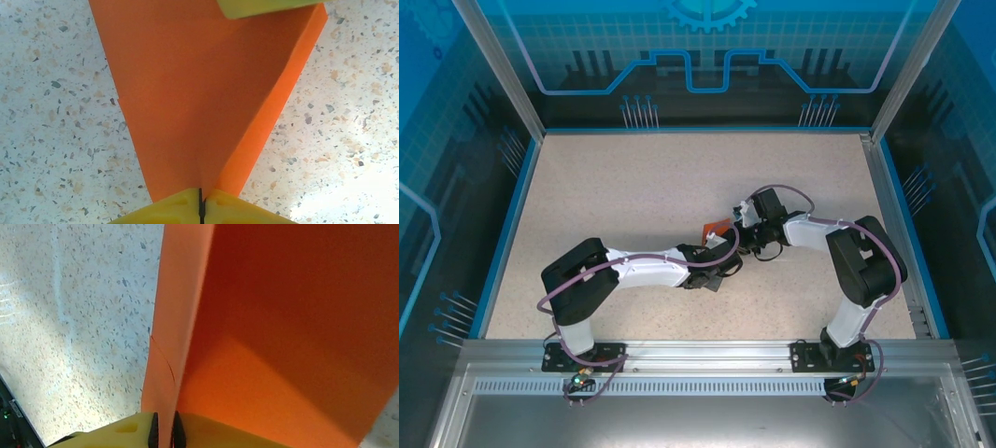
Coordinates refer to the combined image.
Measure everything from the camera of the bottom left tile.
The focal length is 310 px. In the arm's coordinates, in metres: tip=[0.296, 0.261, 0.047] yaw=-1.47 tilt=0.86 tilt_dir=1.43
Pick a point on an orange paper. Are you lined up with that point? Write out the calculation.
Orange paper: pixel (271, 278)
Going straight down, the gripper lands at: (216, 398)
Error right in the image ~ 0.016 m
Error up in the image ~ 0.045 m
Image right, in the arm's axes = (cos(yaw), sin(yaw)) = (cos(-1.47), sin(-1.47)) = (0.101, -0.995)
Image up, in the arm's axes = (-sin(yaw), cos(yaw)) = (0.995, 0.101)
Move = error right * image right + error up * image up = 0.016 * (0.101, -0.995) + 0.045 * (0.995, 0.101) = (0.046, -0.011) m
Goal = tip + move = (0.296, 0.261) + (0.046, -0.011) = (0.342, 0.250) m
Distance to move = sqrt(0.046**2 + (-0.011)**2) = 0.047 m
Lined up (within 0.02 m)? 0.047 >= 0.02, so no
